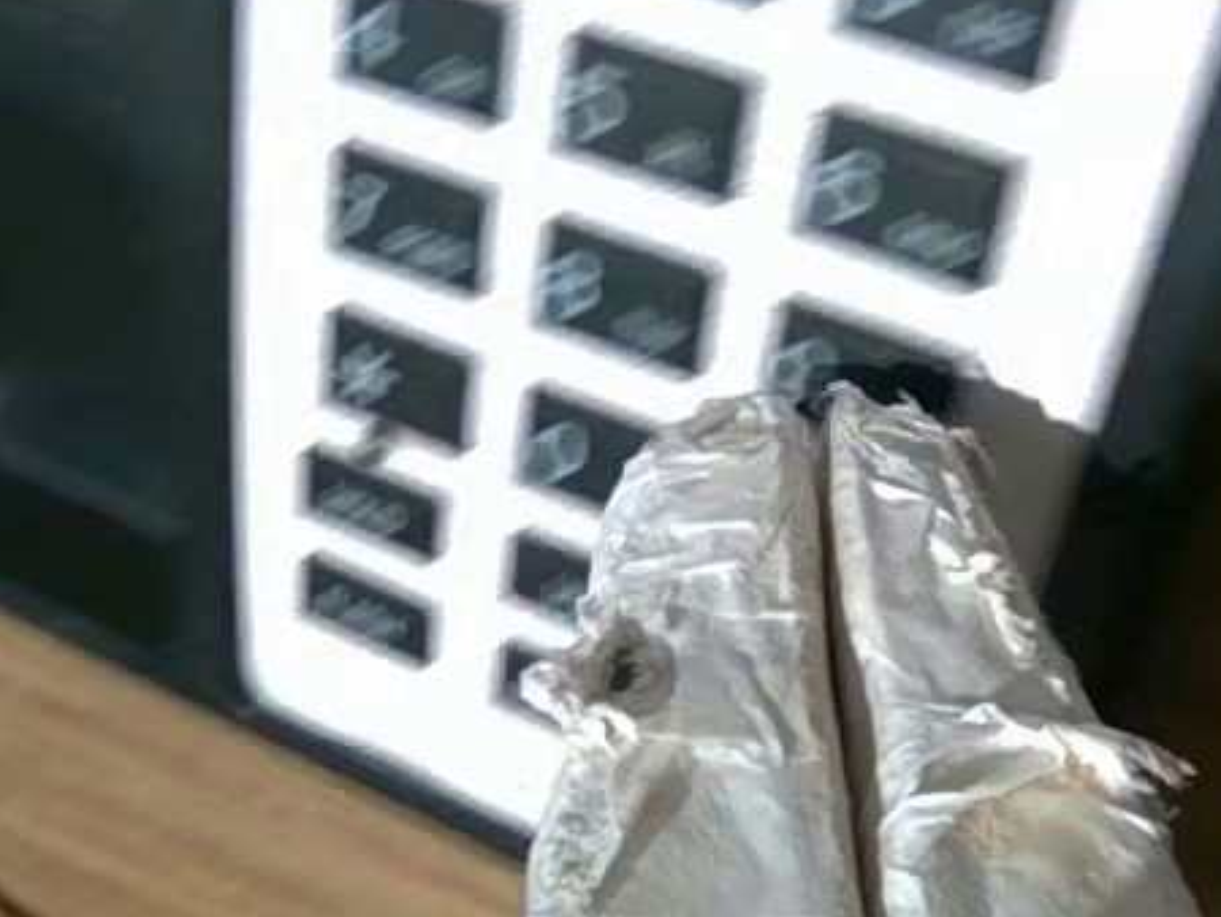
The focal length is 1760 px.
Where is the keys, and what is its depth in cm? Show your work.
Pixel: (652, 88)
Endpoints: (560, 85), (735, 142)
Size in the image = sqrt((735 - 560)^2 + (142 - 85)^2) = 184 px
Real size: about 1.5 cm
Distance = focal length * real size / size in the image = 1760 * 1.5 / 184 = 14.3 cm
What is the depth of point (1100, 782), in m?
0.091
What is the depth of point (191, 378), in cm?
16.8
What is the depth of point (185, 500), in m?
0.176
